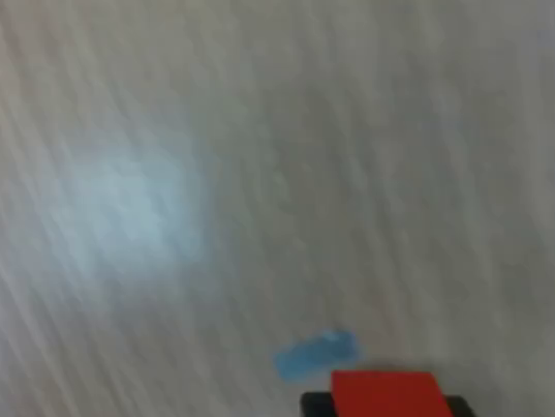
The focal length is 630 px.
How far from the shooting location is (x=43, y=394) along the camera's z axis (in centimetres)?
18.0

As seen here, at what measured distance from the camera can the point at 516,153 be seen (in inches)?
6.18

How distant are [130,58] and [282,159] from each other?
1.69 inches

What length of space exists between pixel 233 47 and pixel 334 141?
0.108ft

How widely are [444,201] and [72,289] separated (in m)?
0.100

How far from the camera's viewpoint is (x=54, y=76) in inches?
5.78

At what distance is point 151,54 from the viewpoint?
5.73 inches

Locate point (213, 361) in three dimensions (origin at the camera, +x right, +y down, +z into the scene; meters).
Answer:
(-0.018, 0.043, 0.177)

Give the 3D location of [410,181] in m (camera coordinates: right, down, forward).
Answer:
(0.033, -0.007, 0.159)

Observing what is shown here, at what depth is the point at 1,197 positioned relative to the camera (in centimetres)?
15.7

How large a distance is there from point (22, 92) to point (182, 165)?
41mm

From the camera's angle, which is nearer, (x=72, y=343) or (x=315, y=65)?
(x=315, y=65)

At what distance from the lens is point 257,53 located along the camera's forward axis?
0.146m

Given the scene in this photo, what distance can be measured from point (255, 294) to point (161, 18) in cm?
7.4

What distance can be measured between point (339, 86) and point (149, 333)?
8.4 centimetres

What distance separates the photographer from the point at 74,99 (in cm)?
14.9

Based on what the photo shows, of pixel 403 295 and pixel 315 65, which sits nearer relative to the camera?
pixel 315 65

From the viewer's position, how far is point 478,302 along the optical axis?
0.173 metres

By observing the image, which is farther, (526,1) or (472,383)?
(472,383)

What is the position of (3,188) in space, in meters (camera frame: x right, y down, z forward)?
(-0.068, -0.005, 0.157)

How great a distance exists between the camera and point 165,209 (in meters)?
0.160
